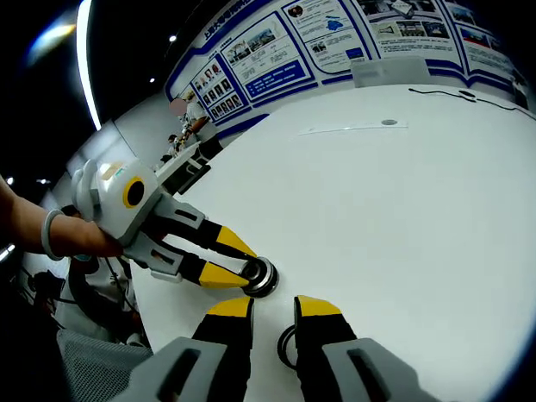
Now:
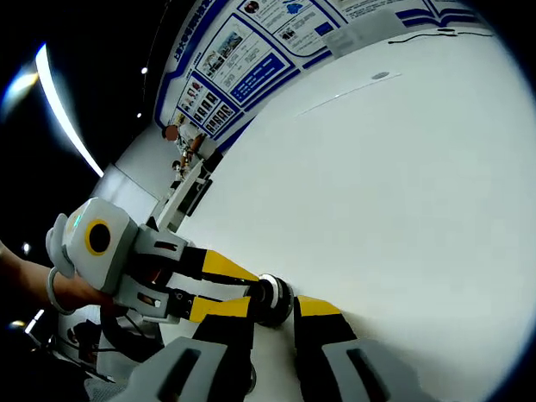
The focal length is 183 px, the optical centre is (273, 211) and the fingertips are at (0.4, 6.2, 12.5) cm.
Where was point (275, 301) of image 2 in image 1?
[266, 279]
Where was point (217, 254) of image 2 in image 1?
[230, 231]
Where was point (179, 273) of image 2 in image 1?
[190, 240]
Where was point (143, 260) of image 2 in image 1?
[161, 222]
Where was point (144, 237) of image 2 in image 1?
[165, 203]
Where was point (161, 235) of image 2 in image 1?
[181, 205]
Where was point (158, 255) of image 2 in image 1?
[178, 221]
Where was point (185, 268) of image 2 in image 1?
[198, 237]
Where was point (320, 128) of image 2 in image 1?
[324, 153]
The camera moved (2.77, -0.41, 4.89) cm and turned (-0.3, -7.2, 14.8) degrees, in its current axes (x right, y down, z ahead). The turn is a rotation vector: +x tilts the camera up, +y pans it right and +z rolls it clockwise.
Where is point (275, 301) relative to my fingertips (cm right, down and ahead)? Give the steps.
Match in image 1: (266, 279)
Lens distortion: small
With the camera's turn undone = (266, 279) rotated by (0.3, 7.2, -14.8) degrees = (306, 275)
Disparity in x = 306 - 275 = 31 px
Pixels from centre = 306 - 273 = 33 px
Depth = (focal length · move right - pixels from centre · move ahead) / disparity = (183 · 2.77 - 33 · 4.89) / 31 = (506.91 - 161.37) / 31 = 345.54 / 31 = 11.1 cm
Right of the camera ≈ 0.1 cm
Down from the camera ≈ 5.9 cm
From the fingertips = (right, down, depth) - fingertips = (0.1, 5.9, 11.1) - (0.4, 6.2, 12.5) = (-0.3, -0.3, -1.4) cm
If I closed now, would that point be between the fingertips? yes
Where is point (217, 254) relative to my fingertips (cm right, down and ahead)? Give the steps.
Match in image 1: (230, 231)
Lens distortion: small
With the camera's turn undone = (230, 231) rotated by (0.3, 7.2, -14.8) degrees = (260, 237)
Disparity in x = 260 - 217 = 43 px
Pixels from centre = 260 - 273 = -13 px
Depth = (focal length · move right - pixels from centre · move ahead) / disparity = (183 · 2.77 - (-13) · 4.89) / 43 = (506.91 - (-63.57)) / 43 = 570.48 / 43 = 13.3 cm
Right of the camera ≈ -4.3 cm
Down from the camera ≈ 3.3 cm
From the fingertips = (right, down, depth) - fingertips = (-4.3, 3.3, 13.3) - (0.4, 6.2, 12.5) = (-4.7, -2.9, 0.8) cm
If I closed now, would that point be between the fingertips? no
